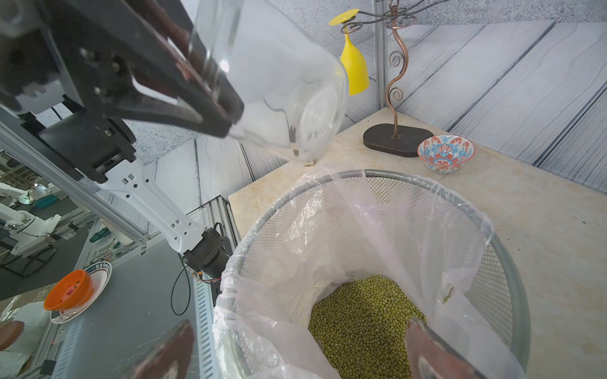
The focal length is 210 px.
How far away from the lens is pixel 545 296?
1.104 ft

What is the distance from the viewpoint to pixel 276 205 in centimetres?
26.0

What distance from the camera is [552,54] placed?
416 millimetres

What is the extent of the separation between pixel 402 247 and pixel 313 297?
6.37 inches

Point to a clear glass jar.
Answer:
[289,99]

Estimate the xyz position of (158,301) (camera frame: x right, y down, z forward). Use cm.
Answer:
(-36.0, 23.6, 53.8)

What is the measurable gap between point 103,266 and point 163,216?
0.497 m

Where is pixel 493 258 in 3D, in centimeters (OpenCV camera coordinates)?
(14.6, 4.0, 15.9)

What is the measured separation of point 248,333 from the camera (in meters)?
0.177

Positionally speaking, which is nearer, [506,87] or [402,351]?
[402,351]

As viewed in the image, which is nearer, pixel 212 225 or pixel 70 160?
pixel 70 160

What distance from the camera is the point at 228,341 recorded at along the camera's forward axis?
16.9cm

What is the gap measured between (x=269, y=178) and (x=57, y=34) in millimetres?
666

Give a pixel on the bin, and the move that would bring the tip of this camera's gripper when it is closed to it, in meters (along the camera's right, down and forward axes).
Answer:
[509,264], offset (0.149, -0.009, 0.056)

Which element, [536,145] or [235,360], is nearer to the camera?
[235,360]

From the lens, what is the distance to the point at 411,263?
278 millimetres

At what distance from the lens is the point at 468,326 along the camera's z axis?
15.2cm

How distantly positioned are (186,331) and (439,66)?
2.614ft

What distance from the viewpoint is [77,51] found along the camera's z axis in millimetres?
96

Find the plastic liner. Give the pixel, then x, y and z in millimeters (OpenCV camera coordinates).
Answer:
[411, 229], at (130, 30, 250)
